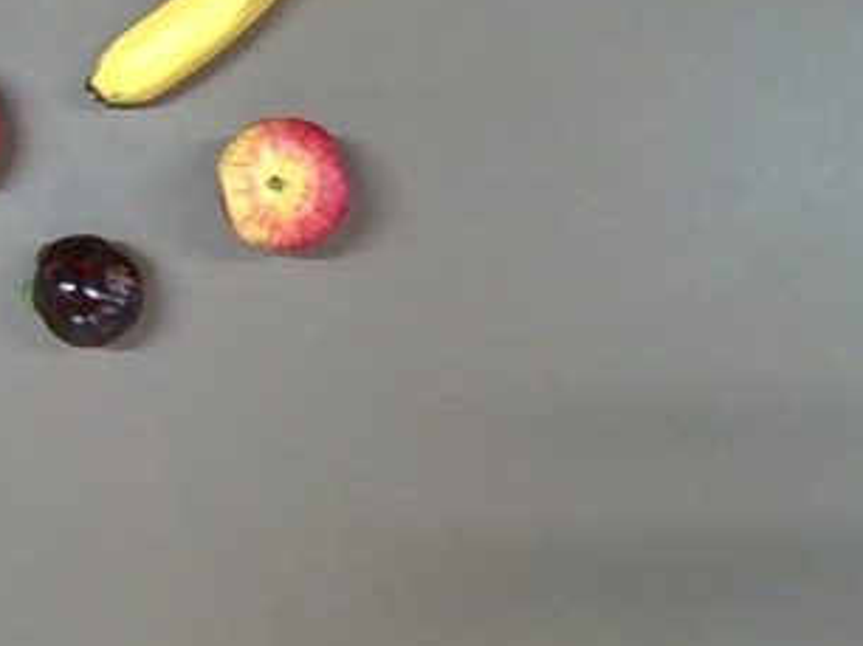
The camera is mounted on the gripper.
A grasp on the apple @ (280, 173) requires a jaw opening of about 6 centimetres.
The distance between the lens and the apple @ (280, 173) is 55 centimetres.
